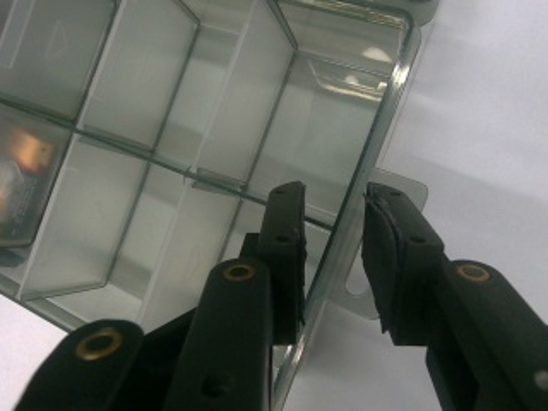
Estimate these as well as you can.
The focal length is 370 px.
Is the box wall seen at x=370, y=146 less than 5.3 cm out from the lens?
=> no
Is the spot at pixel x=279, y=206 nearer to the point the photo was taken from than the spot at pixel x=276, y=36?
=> yes
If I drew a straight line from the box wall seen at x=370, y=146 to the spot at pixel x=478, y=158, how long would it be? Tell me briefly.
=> 6.7 cm or so.
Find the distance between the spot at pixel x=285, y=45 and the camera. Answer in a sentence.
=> Its depth is about 14.3 cm.
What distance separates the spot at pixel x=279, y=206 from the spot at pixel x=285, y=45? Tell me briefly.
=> Roughly 8.1 cm in a straight line.
